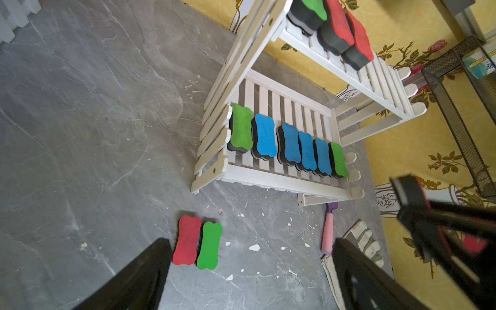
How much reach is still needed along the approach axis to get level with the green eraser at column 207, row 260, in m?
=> 0.127
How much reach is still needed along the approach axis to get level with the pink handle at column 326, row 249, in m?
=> 0.227
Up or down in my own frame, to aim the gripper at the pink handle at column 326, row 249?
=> down
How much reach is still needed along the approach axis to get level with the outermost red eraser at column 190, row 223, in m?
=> 0.158
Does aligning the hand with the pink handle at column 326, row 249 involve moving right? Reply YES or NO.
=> YES
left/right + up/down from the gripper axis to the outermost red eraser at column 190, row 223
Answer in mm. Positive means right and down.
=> -105, 160
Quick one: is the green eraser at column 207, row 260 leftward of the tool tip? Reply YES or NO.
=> YES
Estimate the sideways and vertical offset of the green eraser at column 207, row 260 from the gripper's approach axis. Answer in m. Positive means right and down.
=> -0.073, 0.210
